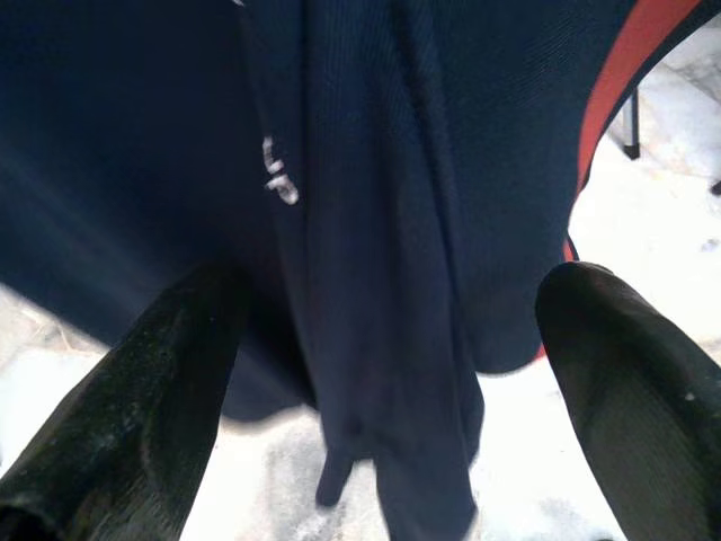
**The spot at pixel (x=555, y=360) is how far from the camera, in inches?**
3.6 inches

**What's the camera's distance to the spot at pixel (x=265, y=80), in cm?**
6.8 centimetres

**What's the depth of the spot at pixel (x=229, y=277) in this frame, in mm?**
87 millimetres

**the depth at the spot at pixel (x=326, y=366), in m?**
0.117 metres

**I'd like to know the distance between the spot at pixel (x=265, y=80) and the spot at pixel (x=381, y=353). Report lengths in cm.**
6.8 centimetres

